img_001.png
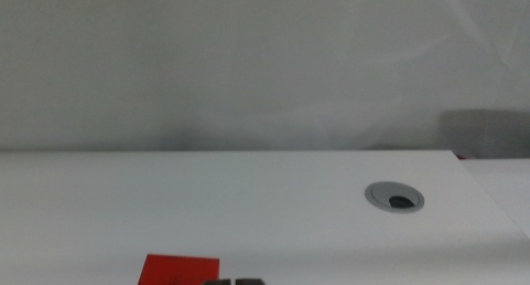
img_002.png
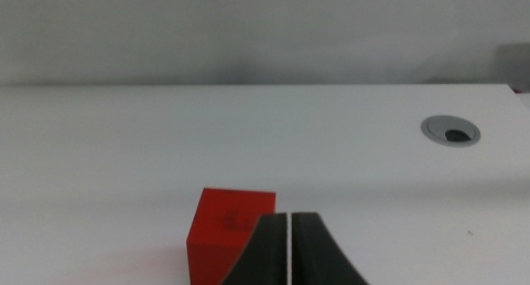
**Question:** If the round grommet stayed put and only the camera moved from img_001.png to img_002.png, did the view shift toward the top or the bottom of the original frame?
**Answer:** the bottom

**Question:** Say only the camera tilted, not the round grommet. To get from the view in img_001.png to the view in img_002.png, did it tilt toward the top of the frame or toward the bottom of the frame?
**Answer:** toward the bottom of the frame

